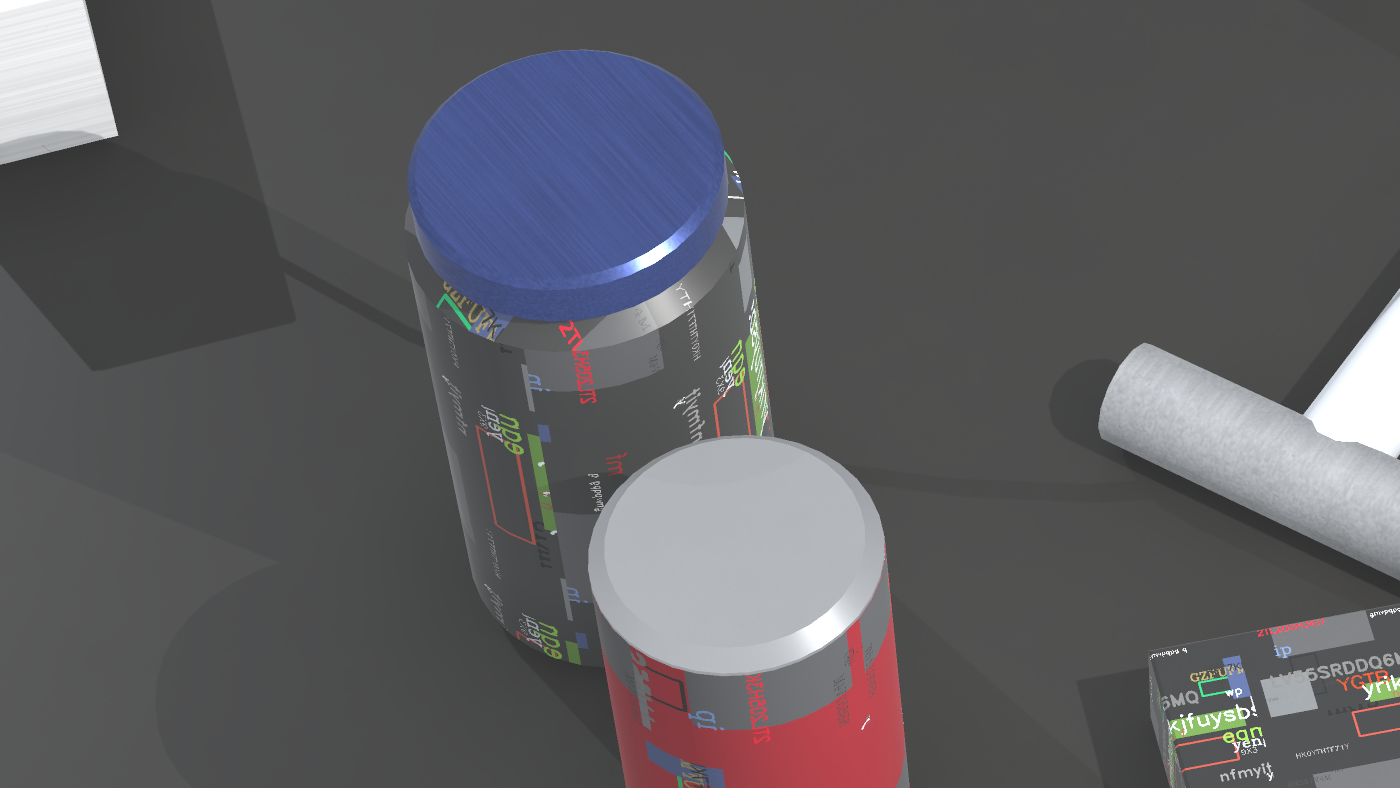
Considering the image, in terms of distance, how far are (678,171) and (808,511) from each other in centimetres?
8.7

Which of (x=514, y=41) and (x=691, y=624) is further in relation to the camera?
(x=514, y=41)

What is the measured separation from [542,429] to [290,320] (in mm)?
176

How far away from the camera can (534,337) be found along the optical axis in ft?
3.83

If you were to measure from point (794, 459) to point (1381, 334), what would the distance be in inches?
7.94

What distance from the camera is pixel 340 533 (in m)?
1.30

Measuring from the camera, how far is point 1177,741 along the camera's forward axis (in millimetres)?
1207

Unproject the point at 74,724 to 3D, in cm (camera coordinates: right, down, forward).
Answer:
(-15.5, 8.2, 127.4)

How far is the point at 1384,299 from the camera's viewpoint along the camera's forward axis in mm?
1321

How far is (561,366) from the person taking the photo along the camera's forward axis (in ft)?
3.84

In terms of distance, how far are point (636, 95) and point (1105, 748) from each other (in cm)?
19.9

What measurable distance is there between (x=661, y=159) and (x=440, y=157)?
0.05m

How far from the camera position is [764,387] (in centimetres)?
123.3

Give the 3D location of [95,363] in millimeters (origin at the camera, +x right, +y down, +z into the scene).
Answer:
(-158, -8, 1346)

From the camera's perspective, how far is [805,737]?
45.03 inches

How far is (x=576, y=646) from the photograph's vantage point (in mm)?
1258

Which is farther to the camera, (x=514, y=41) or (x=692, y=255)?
(x=514, y=41)

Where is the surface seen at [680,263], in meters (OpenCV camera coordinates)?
(-0.004, -0.030, 1.164)

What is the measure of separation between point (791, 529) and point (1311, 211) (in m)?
0.26

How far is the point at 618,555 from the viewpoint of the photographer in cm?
113.8

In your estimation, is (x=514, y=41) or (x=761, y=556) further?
(x=514, y=41)
